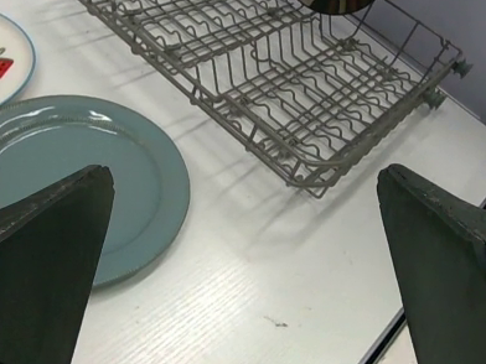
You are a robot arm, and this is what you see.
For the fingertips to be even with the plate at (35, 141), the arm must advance 0.205 m.
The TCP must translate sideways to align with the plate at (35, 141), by 0.222 m to the left.
